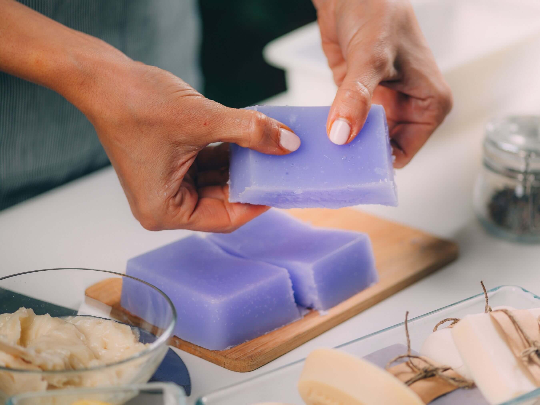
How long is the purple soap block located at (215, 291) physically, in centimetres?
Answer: 9.8 centimetres
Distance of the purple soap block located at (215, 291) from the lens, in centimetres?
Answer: 47.8 centimetres
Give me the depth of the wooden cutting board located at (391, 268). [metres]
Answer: 0.548 metres
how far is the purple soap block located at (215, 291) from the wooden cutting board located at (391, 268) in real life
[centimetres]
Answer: 12.6 centimetres
